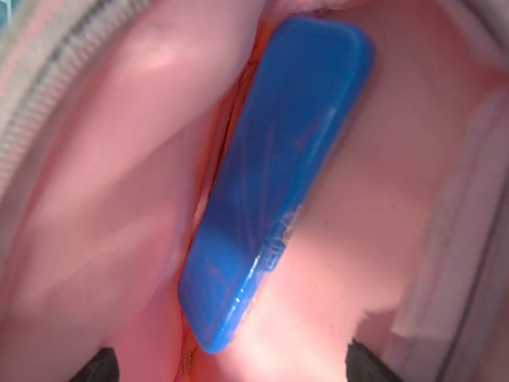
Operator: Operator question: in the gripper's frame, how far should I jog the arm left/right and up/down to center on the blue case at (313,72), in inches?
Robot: Shift 1.6 in right and 3.3 in up.
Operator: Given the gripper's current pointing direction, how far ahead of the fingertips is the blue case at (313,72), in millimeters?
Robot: Estimated 71 mm.
